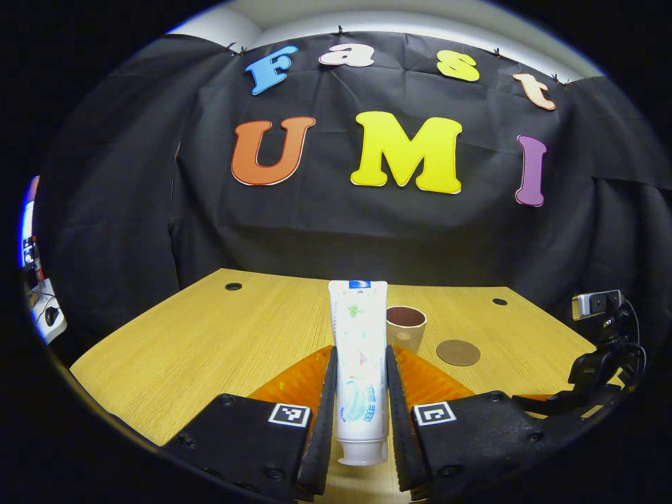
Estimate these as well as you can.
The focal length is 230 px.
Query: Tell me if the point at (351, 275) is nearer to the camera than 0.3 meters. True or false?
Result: False.
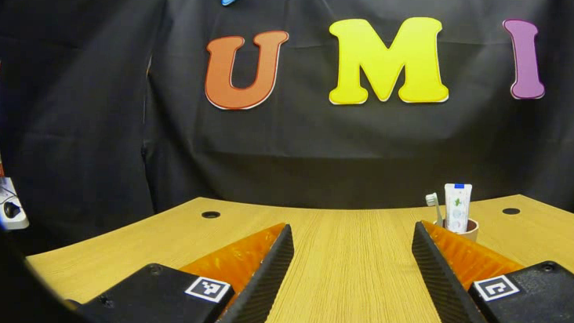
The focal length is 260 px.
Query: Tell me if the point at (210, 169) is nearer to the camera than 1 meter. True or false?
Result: True.
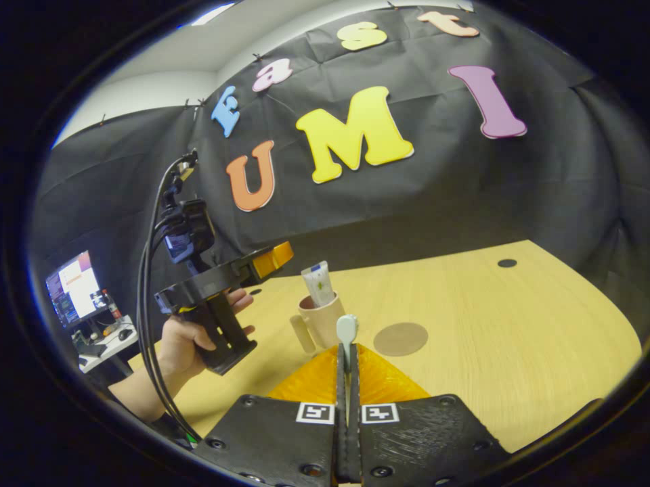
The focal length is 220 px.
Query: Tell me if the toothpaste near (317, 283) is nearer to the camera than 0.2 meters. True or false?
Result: False.
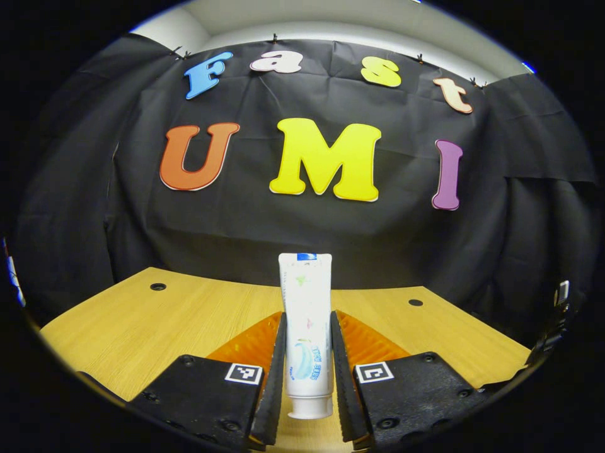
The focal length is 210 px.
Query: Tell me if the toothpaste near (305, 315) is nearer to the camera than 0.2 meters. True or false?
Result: True.
